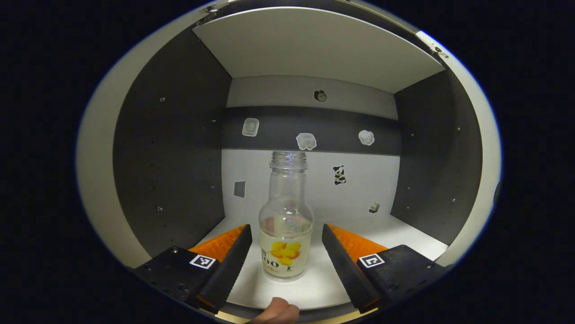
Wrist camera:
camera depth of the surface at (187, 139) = 7 inches.
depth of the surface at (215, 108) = 10 inches.
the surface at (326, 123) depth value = 12 inches.
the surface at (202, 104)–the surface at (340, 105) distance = 12 inches.
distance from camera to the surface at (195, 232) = 8 inches.
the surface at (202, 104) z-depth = 8 inches.
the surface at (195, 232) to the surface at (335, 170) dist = 13 inches.
